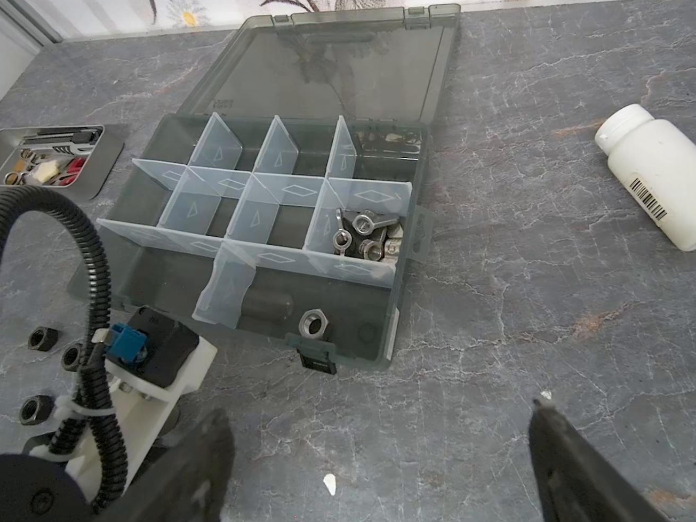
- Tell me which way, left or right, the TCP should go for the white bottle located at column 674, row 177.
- Right, as far as I can tell.
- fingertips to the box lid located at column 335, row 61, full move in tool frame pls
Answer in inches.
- Move 2.0in left, 2.4in up and 16.6in forward.
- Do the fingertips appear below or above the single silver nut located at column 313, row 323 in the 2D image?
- The fingertips appear below the single silver nut located at column 313, row 323 in the 2D image.
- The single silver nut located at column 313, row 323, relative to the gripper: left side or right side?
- Looks like left.
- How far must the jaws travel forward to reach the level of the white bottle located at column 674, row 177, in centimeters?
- The white bottle located at column 674, row 177 is 18.0cm ahead.
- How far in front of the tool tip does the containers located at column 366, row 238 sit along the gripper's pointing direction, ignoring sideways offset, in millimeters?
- Looks like 219mm.
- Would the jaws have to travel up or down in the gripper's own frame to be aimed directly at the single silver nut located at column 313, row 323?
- The gripper should go down.
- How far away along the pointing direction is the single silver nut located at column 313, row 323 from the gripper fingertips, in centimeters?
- About 17.5cm along the axis.
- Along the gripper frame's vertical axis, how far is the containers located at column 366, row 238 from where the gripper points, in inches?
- Move the gripper 2.5in down.
